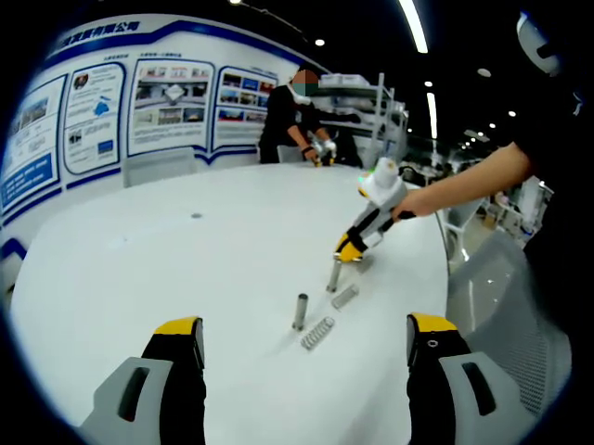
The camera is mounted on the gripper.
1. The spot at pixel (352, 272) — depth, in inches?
About 13.7 inches from the camera.
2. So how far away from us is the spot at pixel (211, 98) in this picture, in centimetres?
Close to 171.3 centimetres.
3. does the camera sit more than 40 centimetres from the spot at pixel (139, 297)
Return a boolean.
false
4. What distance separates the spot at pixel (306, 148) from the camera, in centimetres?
About 134.3 centimetres from the camera.
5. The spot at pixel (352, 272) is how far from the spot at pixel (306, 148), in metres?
Looks like 1.190 metres.
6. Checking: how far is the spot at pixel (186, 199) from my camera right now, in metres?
0.579 metres, roughly.
